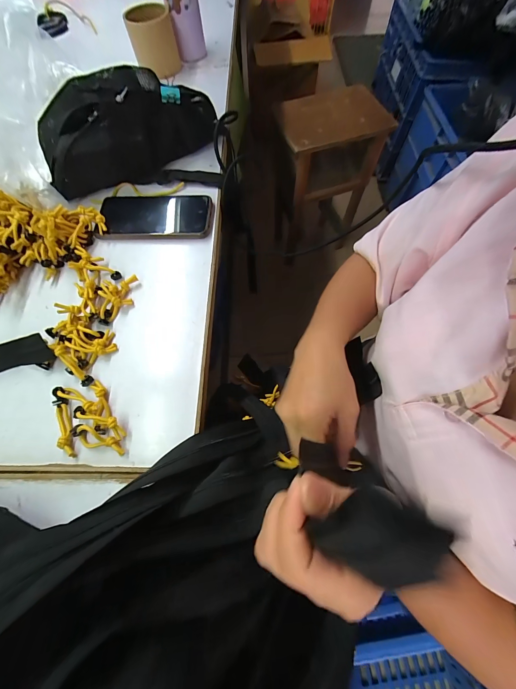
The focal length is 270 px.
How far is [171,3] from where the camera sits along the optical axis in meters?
0.48

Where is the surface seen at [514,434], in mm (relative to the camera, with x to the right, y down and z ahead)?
(158, 55, 163)

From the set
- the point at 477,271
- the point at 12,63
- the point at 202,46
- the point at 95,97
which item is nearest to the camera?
the point at 477,271

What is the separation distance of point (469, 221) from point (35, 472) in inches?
17.94

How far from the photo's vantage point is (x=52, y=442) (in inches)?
10.97

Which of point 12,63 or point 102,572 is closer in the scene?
point 102,572

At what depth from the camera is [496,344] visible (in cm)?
18.9

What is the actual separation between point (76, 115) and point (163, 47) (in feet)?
1.04

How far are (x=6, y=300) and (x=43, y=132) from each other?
0.853ft

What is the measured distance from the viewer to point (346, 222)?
50.15 inches

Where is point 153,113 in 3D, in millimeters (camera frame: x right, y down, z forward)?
(-145, -320, 368)

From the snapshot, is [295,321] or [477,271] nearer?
[477,271]

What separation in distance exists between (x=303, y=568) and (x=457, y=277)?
0.22 meters

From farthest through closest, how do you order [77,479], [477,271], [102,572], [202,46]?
[202,46]
[77,479]
[477,271]
[102,572]

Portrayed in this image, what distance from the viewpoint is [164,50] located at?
52.7 centimetres

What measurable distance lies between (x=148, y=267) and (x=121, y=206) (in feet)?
0.40

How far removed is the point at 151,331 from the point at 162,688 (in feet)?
0.93

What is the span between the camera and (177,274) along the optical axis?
0.36 metres

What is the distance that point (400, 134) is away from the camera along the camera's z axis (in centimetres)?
124.4

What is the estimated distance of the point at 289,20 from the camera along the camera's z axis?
4.311 feet

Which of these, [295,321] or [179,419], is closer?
[179,419]

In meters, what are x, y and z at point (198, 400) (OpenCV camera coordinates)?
(-0.064, 0.061, 0.289)

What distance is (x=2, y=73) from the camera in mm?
451
